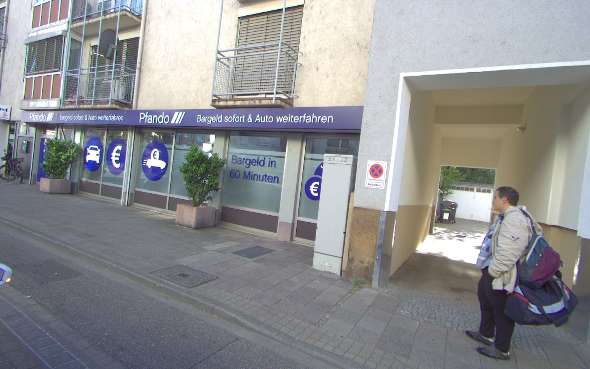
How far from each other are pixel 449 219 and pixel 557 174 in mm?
15613

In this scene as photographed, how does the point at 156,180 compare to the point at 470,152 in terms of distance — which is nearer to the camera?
the point at 156,180

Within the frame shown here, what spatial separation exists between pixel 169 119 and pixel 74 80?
510 centimetres

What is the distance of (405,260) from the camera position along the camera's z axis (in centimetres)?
665

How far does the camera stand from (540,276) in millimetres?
2568

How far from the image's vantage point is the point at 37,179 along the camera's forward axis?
41.9 ft

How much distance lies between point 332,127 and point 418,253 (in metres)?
4.18

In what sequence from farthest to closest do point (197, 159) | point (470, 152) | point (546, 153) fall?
point (470, 152) → point (197, 159) → point (546, 153)

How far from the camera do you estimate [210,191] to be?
7.49 m

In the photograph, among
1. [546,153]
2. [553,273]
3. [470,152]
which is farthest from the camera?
[470,152]

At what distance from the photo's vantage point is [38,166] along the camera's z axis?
12755 millimetres

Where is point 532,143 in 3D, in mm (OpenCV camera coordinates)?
(5317, -1062, 6832)

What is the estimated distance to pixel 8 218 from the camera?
647cm

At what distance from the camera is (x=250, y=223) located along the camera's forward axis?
7521 mm

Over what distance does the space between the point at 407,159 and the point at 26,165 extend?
52.0 feet

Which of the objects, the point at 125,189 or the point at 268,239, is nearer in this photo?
the point at 268,239

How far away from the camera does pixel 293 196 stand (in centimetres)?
687

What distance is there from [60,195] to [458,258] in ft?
42.5

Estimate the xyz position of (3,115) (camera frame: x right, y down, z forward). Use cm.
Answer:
(-1336, -342, 1385)

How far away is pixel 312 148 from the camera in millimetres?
7305

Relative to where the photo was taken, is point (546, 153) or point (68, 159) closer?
point (546, 153)

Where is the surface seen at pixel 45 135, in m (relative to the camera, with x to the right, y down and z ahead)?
(-10.70, -2.37, 12.94)

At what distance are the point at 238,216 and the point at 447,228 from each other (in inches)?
548
